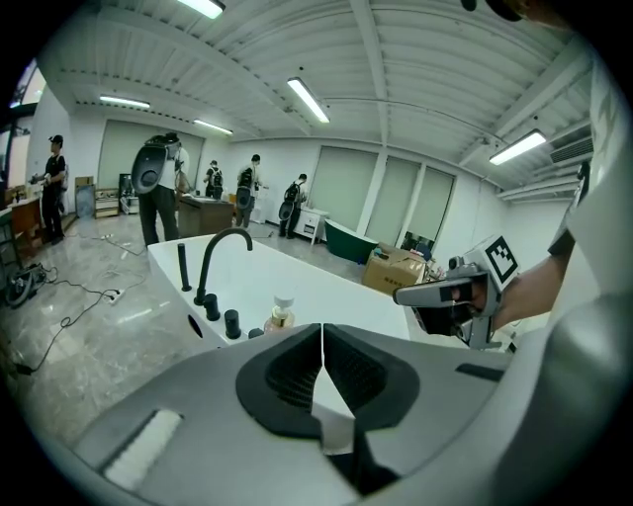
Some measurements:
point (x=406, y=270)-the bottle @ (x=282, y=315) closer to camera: The bottle @ (x=282, y=315)
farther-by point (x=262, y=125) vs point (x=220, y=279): 221.0 cm
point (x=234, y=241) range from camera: 122.4 cm
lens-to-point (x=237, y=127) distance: 320.2 cm
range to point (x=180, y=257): 43.0 cm
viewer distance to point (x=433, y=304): 16.6 cm
